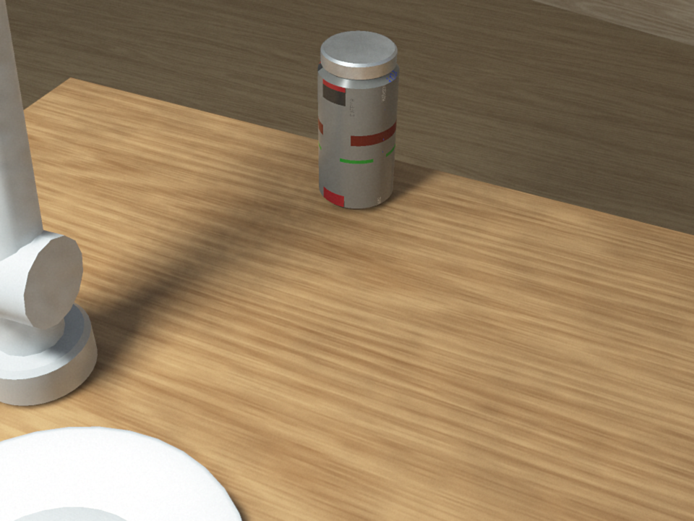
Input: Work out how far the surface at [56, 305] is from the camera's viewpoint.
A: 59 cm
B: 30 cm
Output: A
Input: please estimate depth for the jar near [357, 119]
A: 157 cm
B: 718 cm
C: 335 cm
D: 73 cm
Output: D
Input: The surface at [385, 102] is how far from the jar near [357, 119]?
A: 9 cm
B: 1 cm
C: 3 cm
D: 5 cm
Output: C
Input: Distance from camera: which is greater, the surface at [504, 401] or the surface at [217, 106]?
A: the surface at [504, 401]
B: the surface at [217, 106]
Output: B
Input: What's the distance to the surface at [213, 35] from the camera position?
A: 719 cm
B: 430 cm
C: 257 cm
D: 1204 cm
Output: C
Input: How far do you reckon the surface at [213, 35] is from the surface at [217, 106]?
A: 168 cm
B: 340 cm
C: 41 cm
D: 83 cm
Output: C
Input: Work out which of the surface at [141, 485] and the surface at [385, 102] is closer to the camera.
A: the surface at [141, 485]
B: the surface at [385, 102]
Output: A
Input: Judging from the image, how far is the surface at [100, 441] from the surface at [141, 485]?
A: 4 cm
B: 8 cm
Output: A
